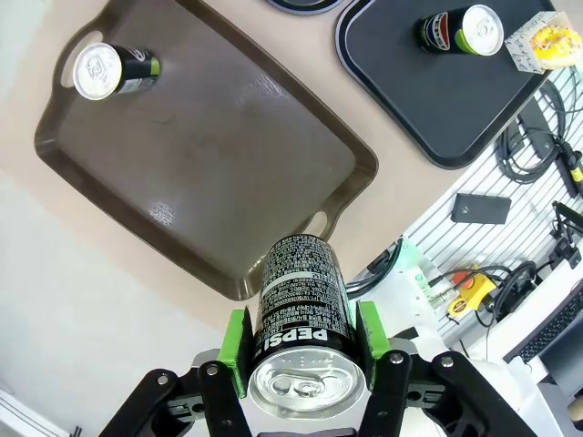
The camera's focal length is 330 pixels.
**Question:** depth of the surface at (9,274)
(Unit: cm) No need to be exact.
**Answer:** 47 cm.

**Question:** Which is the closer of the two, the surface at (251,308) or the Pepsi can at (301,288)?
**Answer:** The Pepsi can at (301,288), I think.

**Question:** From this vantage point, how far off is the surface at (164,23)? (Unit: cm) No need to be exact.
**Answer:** 31 cm, roughly.

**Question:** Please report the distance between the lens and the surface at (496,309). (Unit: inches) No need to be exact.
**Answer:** Estimated at 27 in.

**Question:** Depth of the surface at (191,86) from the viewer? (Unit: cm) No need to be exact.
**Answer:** I'd estimate 35 cm.

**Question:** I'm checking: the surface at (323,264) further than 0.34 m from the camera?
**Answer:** no

